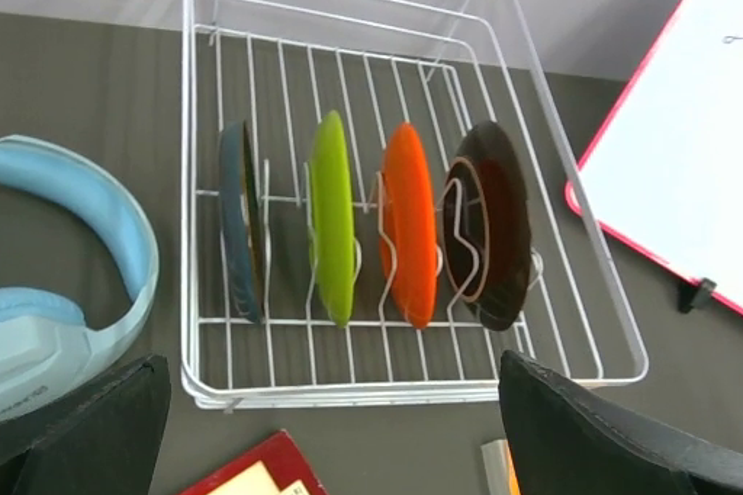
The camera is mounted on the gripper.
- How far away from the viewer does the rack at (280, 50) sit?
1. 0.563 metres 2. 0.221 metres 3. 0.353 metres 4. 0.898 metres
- 1
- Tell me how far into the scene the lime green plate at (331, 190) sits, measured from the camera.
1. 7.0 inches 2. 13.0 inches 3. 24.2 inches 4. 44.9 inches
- 2
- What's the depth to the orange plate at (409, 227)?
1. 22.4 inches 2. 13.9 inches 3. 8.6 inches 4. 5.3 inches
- 2
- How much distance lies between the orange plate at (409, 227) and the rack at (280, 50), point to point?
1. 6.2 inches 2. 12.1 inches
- 2
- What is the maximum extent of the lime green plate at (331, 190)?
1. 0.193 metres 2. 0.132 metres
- 2
